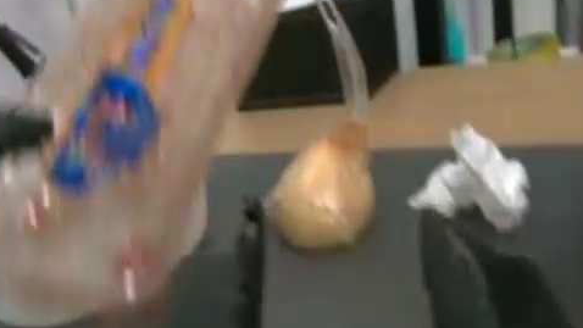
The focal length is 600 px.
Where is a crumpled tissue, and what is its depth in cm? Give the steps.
Position in the image: (476, 174)
Endpoints: (439, 165), (523, 220)
Span in pixels = sqrt((523 - 439)^2 + (220 - 165)^2) = 100 px
Actual span ≈ 7.0 cm
Distance = focal length * actual span / span in pixels = 600 * 7.0 / 100 = 42.0 cm
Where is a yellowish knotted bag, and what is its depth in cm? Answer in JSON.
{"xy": [326, 194], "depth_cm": 44.4}
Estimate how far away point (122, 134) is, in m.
0.291
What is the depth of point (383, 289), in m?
0.394
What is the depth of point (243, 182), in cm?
61.5
